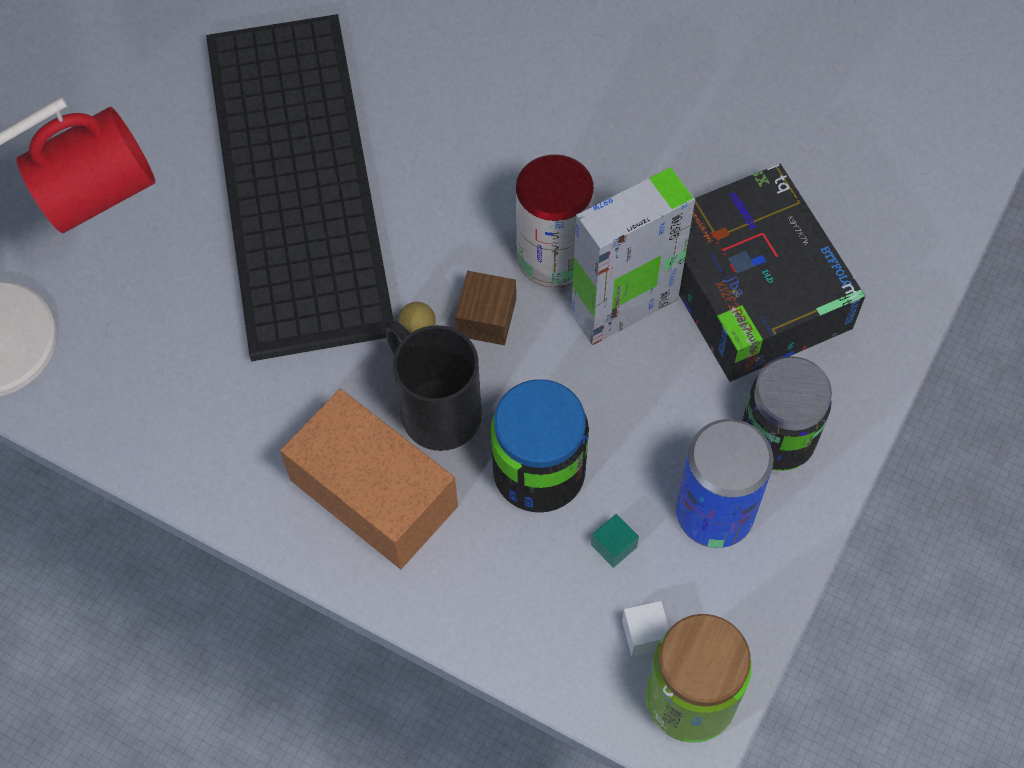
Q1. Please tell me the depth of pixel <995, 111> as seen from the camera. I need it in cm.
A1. Roughly 153 cm

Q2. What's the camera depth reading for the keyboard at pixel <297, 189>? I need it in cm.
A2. Roughly 148 cm

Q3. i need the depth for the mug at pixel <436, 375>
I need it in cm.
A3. Roughly 140 cm

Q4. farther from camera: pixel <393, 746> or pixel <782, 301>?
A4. Pixel <393, 746>

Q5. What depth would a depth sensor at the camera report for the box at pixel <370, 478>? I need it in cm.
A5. Roughly 130 cm

